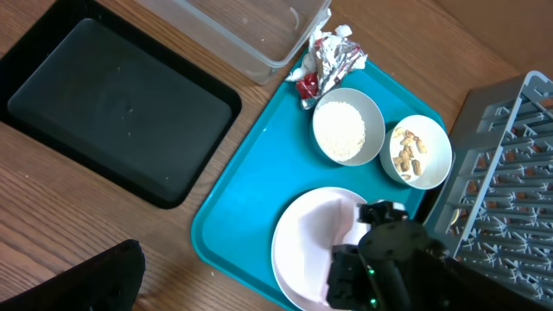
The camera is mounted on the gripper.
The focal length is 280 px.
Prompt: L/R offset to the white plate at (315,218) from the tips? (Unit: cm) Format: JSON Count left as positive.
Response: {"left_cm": -5.9}

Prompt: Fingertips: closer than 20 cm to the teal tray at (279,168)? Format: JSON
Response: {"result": false}

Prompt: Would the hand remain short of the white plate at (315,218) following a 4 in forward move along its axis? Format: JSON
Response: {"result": true}

